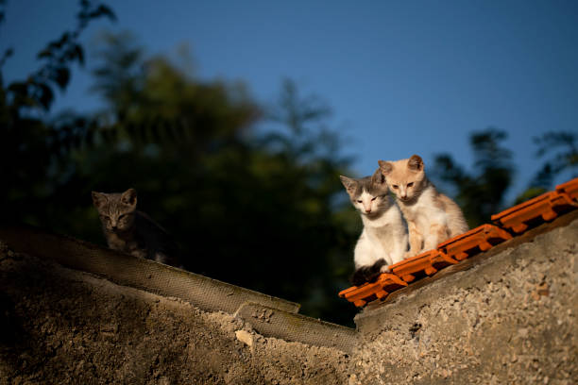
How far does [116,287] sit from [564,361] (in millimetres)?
2363

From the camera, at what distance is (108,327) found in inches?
108

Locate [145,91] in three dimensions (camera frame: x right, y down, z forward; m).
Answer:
(-7.92, -5.62, 27.64)

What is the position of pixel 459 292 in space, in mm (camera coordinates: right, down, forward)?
(1004, 592, 2941)

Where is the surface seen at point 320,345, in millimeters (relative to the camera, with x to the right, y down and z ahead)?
(225, 1092, 3557)

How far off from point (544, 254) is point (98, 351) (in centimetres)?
236

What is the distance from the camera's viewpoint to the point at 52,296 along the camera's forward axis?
2631mm

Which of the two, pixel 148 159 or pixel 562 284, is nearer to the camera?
pixel 562 284

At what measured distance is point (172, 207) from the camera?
1681 centimetres

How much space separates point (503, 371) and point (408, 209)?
1618mm

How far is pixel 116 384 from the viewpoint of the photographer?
2639 mm

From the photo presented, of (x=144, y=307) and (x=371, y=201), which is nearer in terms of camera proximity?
(x=144, y=307)

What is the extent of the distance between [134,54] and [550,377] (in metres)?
28.8

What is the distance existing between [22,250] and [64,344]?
555 millimetres

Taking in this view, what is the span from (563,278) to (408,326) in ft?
3.60

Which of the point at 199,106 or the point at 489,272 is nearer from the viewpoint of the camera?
the point at 489,272

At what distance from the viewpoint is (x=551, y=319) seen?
241 cm

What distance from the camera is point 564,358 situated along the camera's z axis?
231 cm

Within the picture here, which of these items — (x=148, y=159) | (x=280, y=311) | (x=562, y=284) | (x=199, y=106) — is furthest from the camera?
(x=199, y=106)

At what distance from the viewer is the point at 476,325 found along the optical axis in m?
2.78

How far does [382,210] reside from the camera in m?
4.10

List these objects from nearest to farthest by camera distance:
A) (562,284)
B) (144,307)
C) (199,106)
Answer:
1. (562,284)
2. (144,307)
3. (199,106)

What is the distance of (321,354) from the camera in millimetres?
3521
